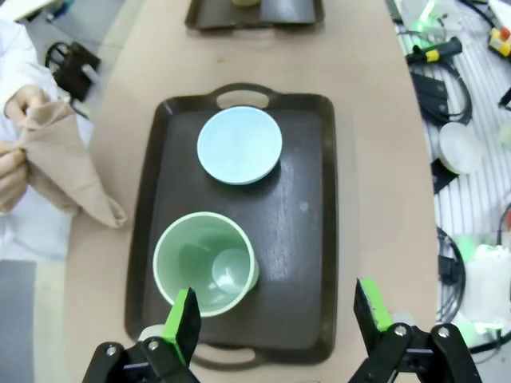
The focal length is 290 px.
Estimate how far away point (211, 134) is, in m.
0.392
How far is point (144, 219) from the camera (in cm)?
40.7
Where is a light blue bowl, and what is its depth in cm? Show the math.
Pixel: (240, 140)
Edges: (197, 145), (281, 145)
Size in the image = 281 - 197 = 84 px
Real size ~ 11.3 cm
Distance from the camera = focal length * real size / size in the image = 290 * 11.3 / 84 = 39.0 cm
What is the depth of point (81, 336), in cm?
37.5
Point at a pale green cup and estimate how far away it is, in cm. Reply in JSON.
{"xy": [204, 251], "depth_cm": 33.4}
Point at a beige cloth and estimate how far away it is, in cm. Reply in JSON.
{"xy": [62, 175], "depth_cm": 32.1}
